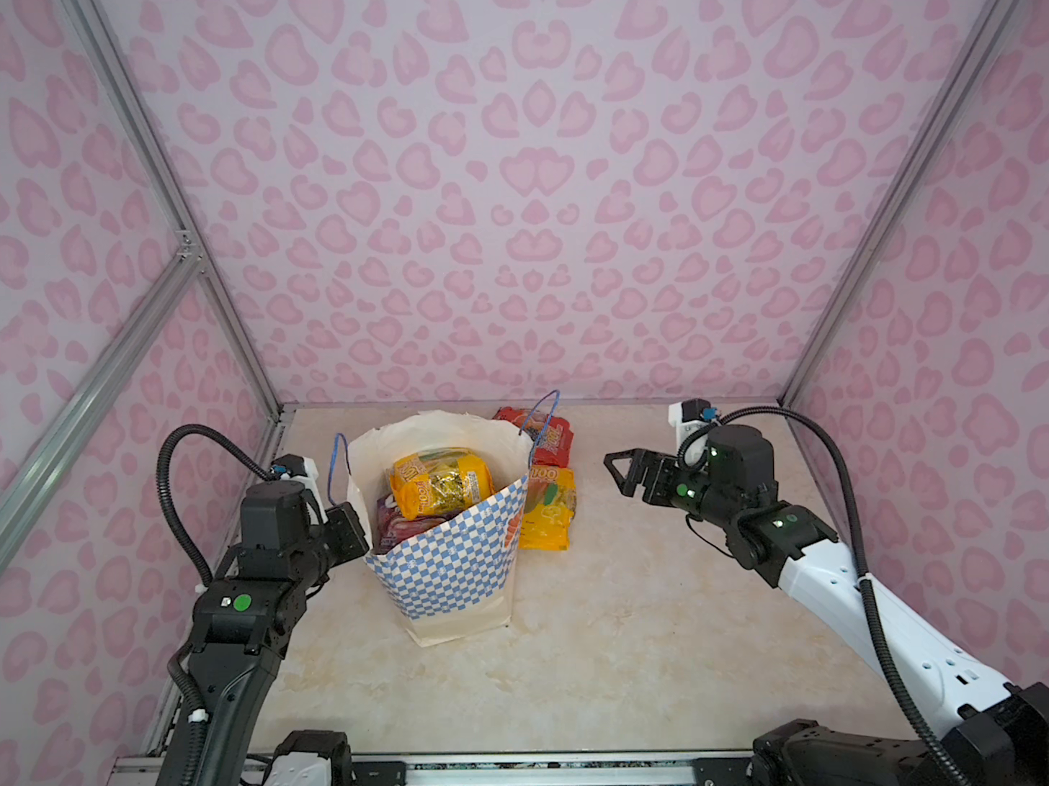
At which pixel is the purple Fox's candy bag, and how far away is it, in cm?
(392, 527), 86.9 cm
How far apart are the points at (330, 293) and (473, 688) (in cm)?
76.3
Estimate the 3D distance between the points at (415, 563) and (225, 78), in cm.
74.6
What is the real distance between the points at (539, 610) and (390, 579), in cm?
31.3
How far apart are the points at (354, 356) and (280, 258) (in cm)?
24.6
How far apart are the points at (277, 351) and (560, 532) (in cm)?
70.6
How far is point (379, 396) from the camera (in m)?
1.24
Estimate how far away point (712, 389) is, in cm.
125.0
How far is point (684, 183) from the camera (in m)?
0.90
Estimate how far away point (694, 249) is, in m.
0.99
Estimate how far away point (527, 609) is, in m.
0.92
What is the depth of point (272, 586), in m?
0.50
